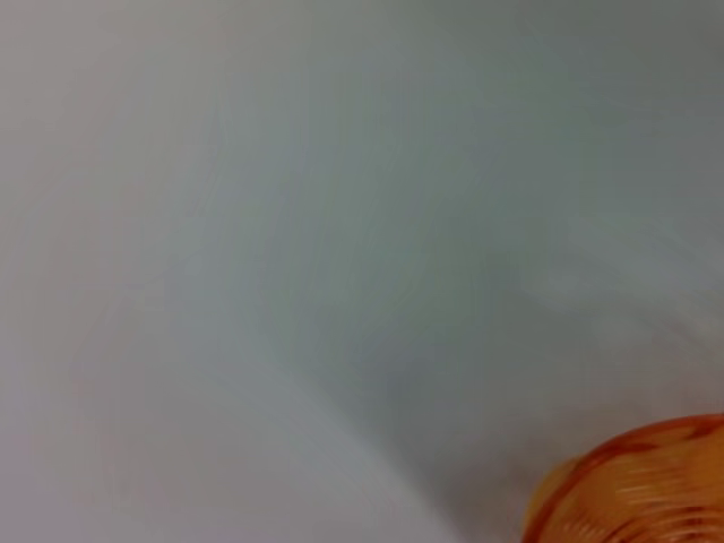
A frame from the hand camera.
What's the distance between point (623, 134) and point (405, 390) (inches)? Round it.
Answer: 5
Guess how far point (623, 134) is from the lens. Report lengths in inches. Round it.
Answer: 9
What is the true 3D distance from point (645, 108) to point (66, 51) (inches)? Round it.
Answer: 8
How much distance separates the camera from point (152, 152) (inches)? Round it.
Answer: 10
How far away does point (471, 272) sit from the point where this was shot (inches)? Round it.
Answer: 9
